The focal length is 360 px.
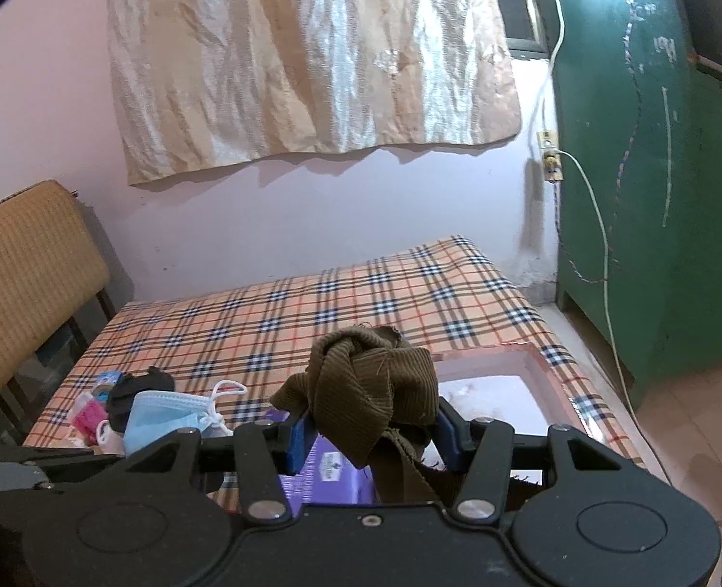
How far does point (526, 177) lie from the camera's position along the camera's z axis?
101.9cm

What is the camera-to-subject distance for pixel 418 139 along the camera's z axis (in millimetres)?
958

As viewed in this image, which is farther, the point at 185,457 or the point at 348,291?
the point at 348,291

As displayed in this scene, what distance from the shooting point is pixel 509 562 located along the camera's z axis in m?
0.04

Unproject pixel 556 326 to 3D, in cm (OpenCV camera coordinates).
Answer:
(66.4, 10.4, 108.7)

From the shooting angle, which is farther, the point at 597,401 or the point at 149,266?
the point at 149,266

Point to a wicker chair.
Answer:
[34,272]

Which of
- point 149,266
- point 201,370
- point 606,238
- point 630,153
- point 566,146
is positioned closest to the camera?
point 201,370

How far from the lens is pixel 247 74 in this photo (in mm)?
859

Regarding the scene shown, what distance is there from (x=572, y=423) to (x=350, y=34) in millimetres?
1026

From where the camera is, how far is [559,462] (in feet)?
0.21

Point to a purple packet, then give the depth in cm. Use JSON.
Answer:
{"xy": [326, 469], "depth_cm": 23.9}

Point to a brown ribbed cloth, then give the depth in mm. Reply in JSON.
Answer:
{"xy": [369, 392], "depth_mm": 111}

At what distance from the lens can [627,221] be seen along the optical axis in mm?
670

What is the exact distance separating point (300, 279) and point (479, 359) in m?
0.42

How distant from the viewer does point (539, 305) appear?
1.21 m

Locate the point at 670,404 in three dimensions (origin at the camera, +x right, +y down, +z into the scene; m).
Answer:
(0.860, 0.287, 0.677)

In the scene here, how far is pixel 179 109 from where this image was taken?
0.86 meters

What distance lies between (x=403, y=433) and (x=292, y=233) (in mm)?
1043

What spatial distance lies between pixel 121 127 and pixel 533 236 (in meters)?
1.41
